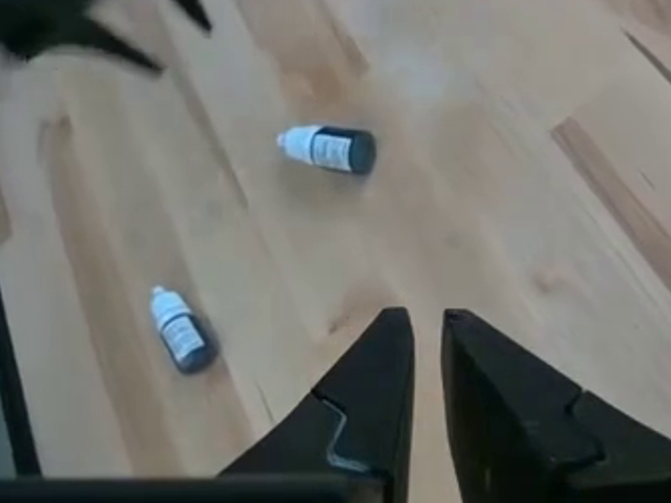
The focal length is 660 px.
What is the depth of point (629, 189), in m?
0.231
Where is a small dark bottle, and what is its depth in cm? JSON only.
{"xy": [331, 147], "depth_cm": 27.9}
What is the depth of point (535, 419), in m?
0.070
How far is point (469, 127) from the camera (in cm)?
26.7
